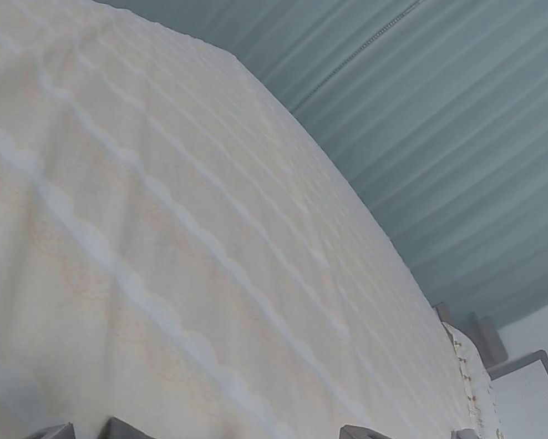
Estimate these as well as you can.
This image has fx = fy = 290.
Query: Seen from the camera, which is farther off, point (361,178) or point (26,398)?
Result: point (361,178)
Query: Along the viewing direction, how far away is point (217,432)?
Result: about 116 mm
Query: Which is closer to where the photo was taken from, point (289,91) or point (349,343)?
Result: point (349,343)
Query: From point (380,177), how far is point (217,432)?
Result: about 1434 mm
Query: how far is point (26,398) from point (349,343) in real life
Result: about 298 mm
